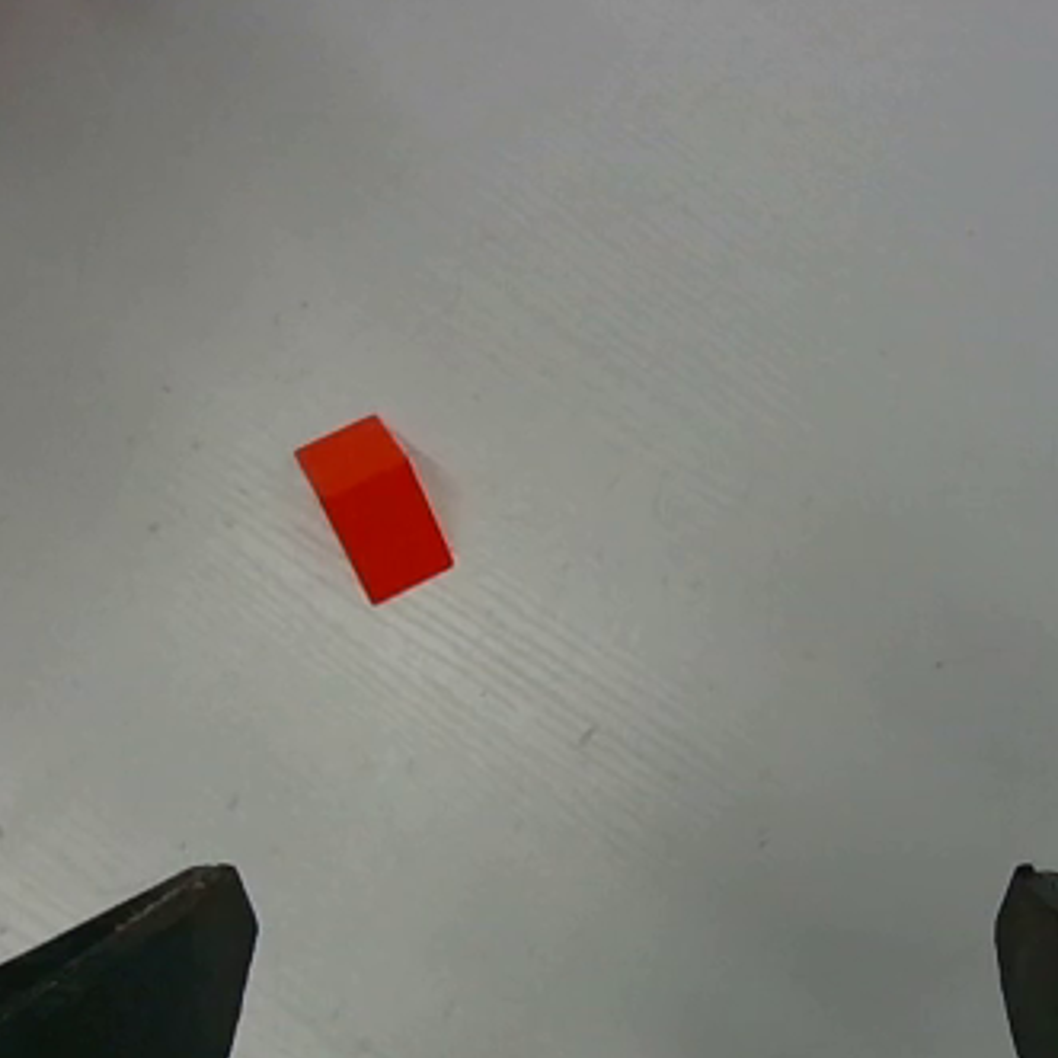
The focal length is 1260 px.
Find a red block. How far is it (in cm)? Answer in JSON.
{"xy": [359, 471], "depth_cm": 31.9}
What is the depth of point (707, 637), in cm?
34.0
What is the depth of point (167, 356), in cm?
34.0
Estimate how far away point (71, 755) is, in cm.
32.4
